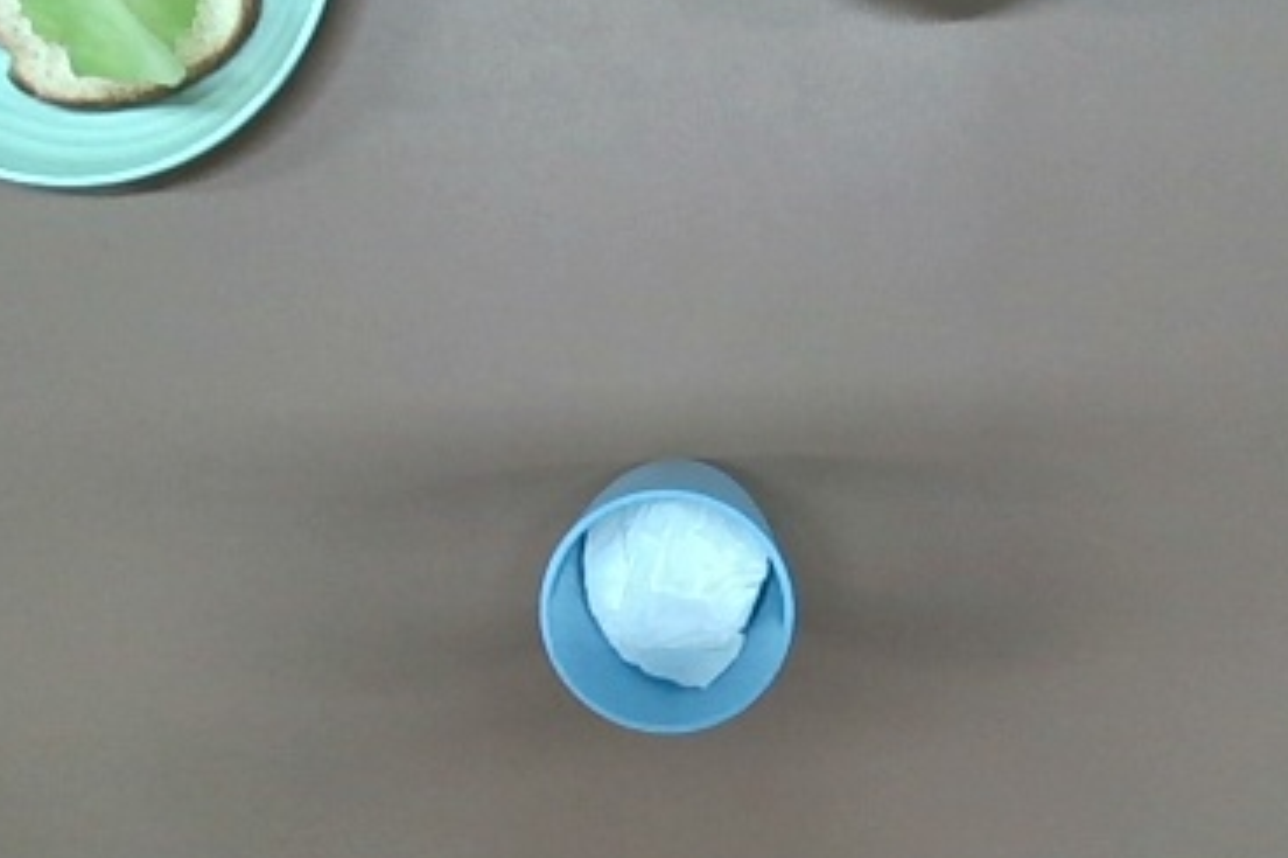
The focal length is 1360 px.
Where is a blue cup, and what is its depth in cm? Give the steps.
Location: (614, 688)
Edge pixels: (566, 685), (768, 523)
Span in the image = √((768 - 566)² + (685 - 523)²) = 259 px
Physical span ≈ 8.4 cm
Distance from the camera = focal length · physical span / span in the image = 1360 · 8.4 / 259 = 44.1 cm
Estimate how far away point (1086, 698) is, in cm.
54.0
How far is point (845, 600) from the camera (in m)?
0.531
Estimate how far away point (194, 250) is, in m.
0.503
